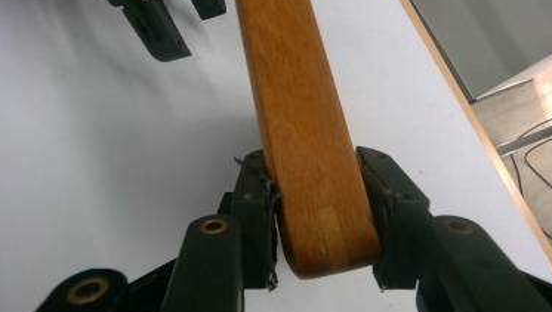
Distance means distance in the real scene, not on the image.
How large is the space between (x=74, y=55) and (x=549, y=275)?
495mm

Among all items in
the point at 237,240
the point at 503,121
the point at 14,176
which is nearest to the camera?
the point at 237,240

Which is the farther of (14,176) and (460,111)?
(460,111)

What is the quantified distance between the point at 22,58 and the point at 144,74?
69mm

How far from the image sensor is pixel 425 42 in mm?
451

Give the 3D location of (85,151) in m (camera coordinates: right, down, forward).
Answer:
(-0.116, -0.003, 0.199)

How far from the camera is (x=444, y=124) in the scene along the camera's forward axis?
36.8 centimetres

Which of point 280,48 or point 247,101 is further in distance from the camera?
point 247,101

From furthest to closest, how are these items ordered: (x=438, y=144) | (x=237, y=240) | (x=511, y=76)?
1. (x=511, y=76)
2. (x=438, y=144)
3. (x=237, y=240)

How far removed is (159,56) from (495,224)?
36.4cm

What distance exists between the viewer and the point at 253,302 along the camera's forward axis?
205 mm

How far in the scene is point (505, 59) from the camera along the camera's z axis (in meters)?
1.457

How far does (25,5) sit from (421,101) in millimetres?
366

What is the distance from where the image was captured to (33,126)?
192 millimetres

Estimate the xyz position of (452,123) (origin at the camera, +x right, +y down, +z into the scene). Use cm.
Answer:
(21.1, -3.9, 37.5)

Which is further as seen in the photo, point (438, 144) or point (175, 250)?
point (438, 144)

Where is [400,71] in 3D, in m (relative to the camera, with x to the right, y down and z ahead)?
(0.145, -0.099, 0.370)

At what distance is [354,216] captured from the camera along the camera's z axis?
0.082 m

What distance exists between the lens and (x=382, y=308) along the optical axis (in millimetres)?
241

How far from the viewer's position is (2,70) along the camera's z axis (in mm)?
197

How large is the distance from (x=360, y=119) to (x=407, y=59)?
0.444ft

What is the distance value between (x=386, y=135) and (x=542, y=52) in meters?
1.519

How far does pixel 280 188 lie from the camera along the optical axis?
0.084 metres
